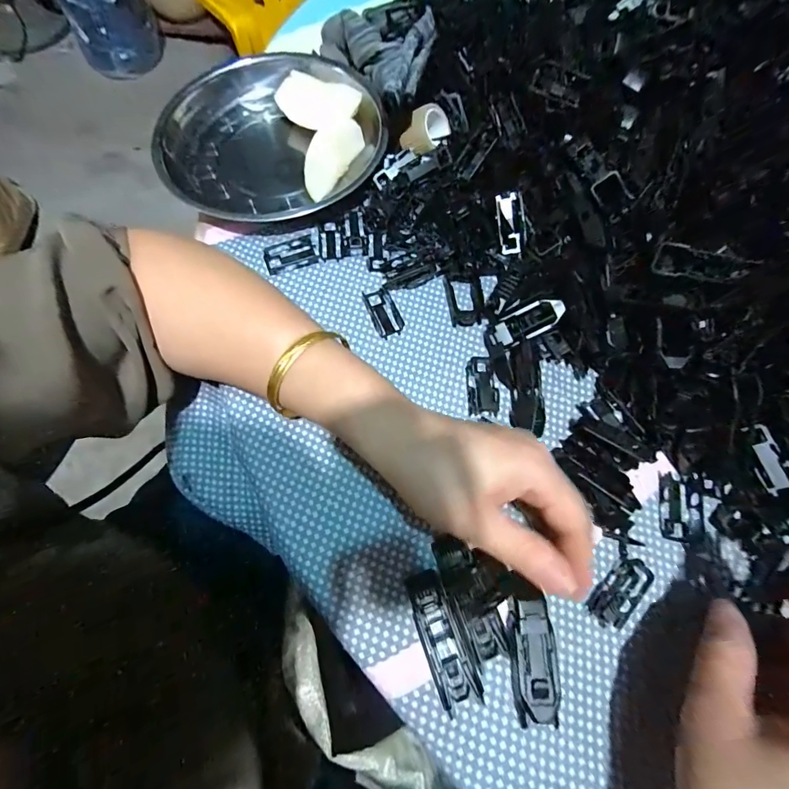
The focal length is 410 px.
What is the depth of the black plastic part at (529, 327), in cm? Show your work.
Endpoints: (484, 342), (565, 306)
True size ~ 5.9 cm
Apparent size = sqrt((565 - 484)**2 + (342 - 306)**2) = 89 px
Distance = focal length * true size / apparent size = 410 * 5.9 / 89 = 27.2 cm
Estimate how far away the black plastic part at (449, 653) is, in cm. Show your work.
Endpoints: (424, 570), (466, 700)
True size ~ 7.4 cm
Apparent size = sqrt((466 - 424)**2 + (700 - 570)**2) = 137 px
Distance = focal length * true size / apparent size = 410 * 7.4 / 137 = 22.1 cm
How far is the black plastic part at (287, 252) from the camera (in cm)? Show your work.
Endpoints: (264, 261), (315, 246)
True size ~ 4.0 cm
Apparent size = sqrt((315 - 264)**2 + (261 - 246)**2) = 53 px
Distance = focal length * true size / apparent size = 410 * 4.0 / 53 = 30.9 cm
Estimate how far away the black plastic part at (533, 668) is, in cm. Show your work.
Endpoints: (528, 598), (539, 724)
True size ~ 6.7 cm
Apparent size = sqrt((539 - 528)**2 + (724 - 598)**2) = 126 px
Distance = focal length * true size / apparent size = 410 * 6.7 / 126 = 21.8 cm
